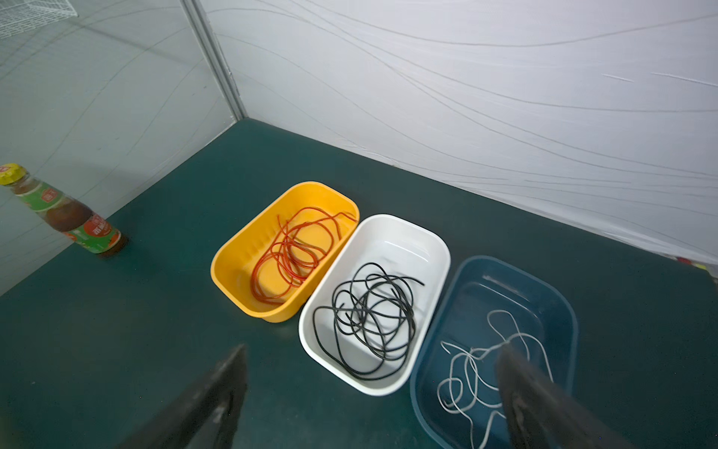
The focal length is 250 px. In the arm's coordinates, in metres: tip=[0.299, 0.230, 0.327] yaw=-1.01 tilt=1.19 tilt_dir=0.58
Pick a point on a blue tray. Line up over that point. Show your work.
Blue tray: at (490, 286)
Where the gripper would land: (376, 427)
Error right in the image ≈ 0.195 m
Error up in the image ≈ 0.175 m
Image right, in the arm's axes = (cos(yaw), sin(yaw)) = (cos(-1.01), sin(-1.01)) = (0.532, -0.847)
Image up, in the arm's axes = (-sin(yaw), cos(yaw)) = (0.847, 0.532)
Move = error right × image right + error up × image up = 0.195 × (0.532, -0.847) + 0.175 × (0.847, 0.532) = (0.252, -0.072) m
Target = tip + move = (0.299, 0.230) + (0.252, -0.072) = (0.551, 0.158) m
Distance to move = √(0.252² + (-0.072)²) = 0.262 m
Lined up before moving (within 0.02 m)? 0.262 ≥ 0.02, so no
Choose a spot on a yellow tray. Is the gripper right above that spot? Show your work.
Yellow tray: at (238, 256)
Where the gripper would land: (376, 427)
Error right in the image ≈ -0.243 m
Error up in the image ≈ 0.224 m
Image right, in the arm's axes = (cos(yaw), sin(yaw)) = (cos(-1.01), sin(-1.01)) = (0.532, -0.847)
Image up, in the arm's axes = (-sin(yaw), cos(yaw)) = (0.847, 0.532)
Move = error right × image right + error up × image up = -0.243 × (0.532, -0.847) + 0.224 × (0.847, 0.532) = (0.060, 0.325) m
Target = tip + move = (0.299, 0.230) + (0.060, 0.325) = (0.359, 0.555) m
Distance to move = √(0.060² + 0.325²) = 0.330 m
Lined up (within 0.02 m)? 0.330 ≥ 0.02, so no
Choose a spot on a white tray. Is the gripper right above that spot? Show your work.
White tray: at (387, 240)
Where the gripper would land: (376, 427)
Error right in the image ≈ 0.027 m
Error up in the image ≈ 0.264 m
Image right, in the arm's axes = (cos(yaw), sin(yaw)) = (cos(-1.01), sin(-1.01)) = (0.532, -0.847)
Image up, in the arm's axes = (-sin(yaw), cos(yaw)) = (0.847, 0.532)
Move = error right × image right + error up × image up = 0.027 × (0.532, -0.847) + 0.264 × (0.847, 0.532) = (0.238, 0.118) m
Target = tip + move = (0.299, 0.230) + (0.238, 0.118) = (0.537, 0.348) m
Distance to move = √(0.238² + 0.118²) = 0.266 m
Lined up (within 0.02 m)? 0.266 ≥ 0.02, so no
